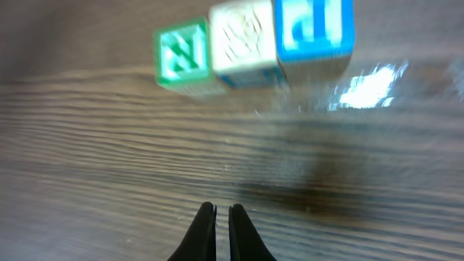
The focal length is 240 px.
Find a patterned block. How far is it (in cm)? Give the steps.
Pixel: (245, 62)
Endpoints: (212, 46), (274, 41)
Apparent span = √((274 - 212)² + (46 - 41)²) = 62 px
Physical span ≈ 2.9 cm
Depth = focal length × physical span / apparent span = 240 × 2.9 / 62 = 11.2 cm
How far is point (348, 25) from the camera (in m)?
0.090
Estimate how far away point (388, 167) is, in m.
0.109
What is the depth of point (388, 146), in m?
0.109
